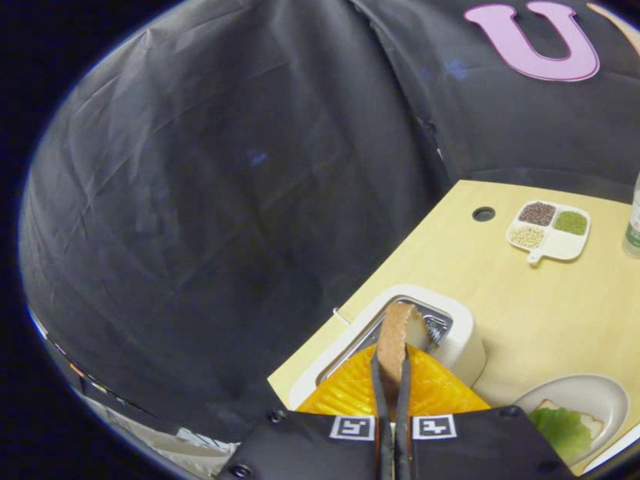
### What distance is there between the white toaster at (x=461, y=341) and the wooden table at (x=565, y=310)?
9.4in.

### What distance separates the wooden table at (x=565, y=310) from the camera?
8.5in.

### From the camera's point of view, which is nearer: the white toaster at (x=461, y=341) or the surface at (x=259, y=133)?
The white toaster at (x=461, y=341).

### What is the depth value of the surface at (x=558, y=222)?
12.5in.

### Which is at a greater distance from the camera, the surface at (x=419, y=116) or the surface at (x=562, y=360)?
The surface at (x=419, y=116).

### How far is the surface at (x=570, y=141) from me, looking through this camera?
13.0in.

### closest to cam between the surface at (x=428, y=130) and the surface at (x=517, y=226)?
The surface at (x=517, y=226).

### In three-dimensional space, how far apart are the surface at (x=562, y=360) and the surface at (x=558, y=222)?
12.3in.

